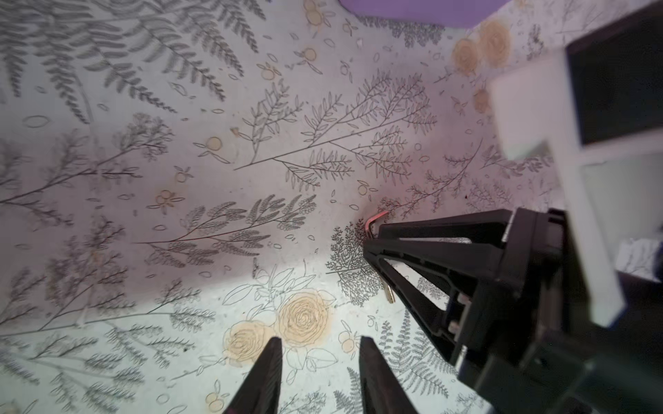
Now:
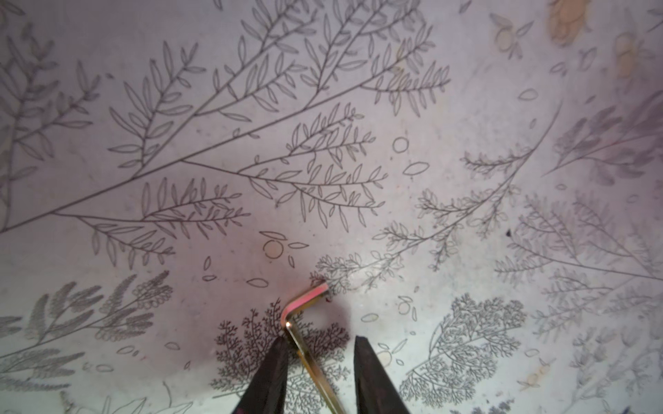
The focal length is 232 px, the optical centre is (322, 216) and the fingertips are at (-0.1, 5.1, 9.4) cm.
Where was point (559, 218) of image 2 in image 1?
[488, 192]
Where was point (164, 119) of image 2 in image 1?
[324, 123]
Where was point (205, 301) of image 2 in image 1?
[329, 213]
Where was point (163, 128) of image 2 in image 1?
[324, 126]
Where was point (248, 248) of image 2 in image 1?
[351, 188]
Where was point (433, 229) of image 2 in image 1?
[432, 190]
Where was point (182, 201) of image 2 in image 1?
[326, 160]
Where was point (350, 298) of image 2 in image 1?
[395, 222]
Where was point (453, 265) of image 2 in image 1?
[442, 210]
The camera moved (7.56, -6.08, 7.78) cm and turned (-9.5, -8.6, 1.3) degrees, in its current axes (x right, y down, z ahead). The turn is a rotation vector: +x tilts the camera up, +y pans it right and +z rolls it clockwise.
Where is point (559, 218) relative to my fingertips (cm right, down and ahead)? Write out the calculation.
In image 1: (488, 192)
Lens distortion: small
With the camera's turn undone = (488, 192) rotated by (9.5, 8.6, -1.3) degrees = (554, 141)
Shift in y = 141 - 218 = -77 px
Pixels from centre = 141 - 216 = -75 px
Depth = (focal length × move down - pixels from centre × move ahead) / shift = (232 × (-6.08) - (-75) × 7.78) / (-77) = (-1410.56 - (-583.5)) / (-77) = -827.06 / (-77) = 10.7 cm
Right of the camera = (x - centre x) × depth / focal length = (559 - 322) × 10.7 / 232 = 10.9 cm
Down from the camera = (y - centre y) × depth / focal length = (218 - 216) × 10.7 / 232 = 0.1 cm
Offset = (right, down, depth) - fingertips = (10.9, 0.1, 10.7) - (-0.1, 5.1, 9.4) = (11.0, -5.0, 1.3) cm
Between the fingers? no
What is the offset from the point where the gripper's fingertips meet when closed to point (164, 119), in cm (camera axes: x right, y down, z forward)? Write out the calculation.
In image 1: (324, 123)
Lens distortion: small
With the camera's turn undone = (324, 123) rotated by (9.5, 8.6, -1.3) degrees = (358, 73)
Shift in x = 358 - 164 = 194 px
Pixels from centre = 358 - 322 = 36 px
Depth = (focal length × move right - pixels from centre × move ahead) / shift = (232 × 7.56 - 36 × 7.78) / 194 = (1753.92 - 280.08) / 194 = 1473.84 / 194 = 7.6 cm
Right of the camera ≈ -5.1 cm
Down from the camera ≈ -3.0 cm
Offset = (right, down, depth) - fingertips = (-5.1, -3.0, 7.6) - (-0.1, 5.1, 9.4) = (-5.0, -8.1, -1.8) cm
Between the fingers? no
